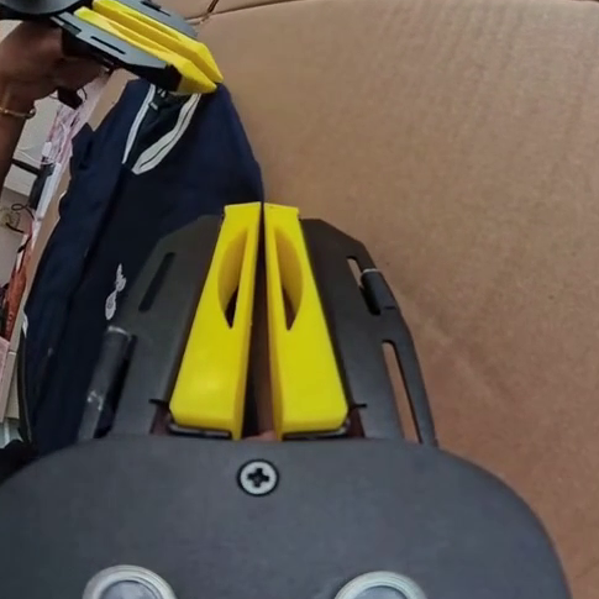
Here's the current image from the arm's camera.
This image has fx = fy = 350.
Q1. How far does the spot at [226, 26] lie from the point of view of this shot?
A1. 474 millimeters

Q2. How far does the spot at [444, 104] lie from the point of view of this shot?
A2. 216 millimeters

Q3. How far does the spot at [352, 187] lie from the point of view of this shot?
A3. 262 millimeters

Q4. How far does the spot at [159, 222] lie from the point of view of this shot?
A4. 445 millimeters

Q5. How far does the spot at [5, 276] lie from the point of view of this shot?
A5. 2484 millimeters

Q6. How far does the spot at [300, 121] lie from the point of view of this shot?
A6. 312 millimeters

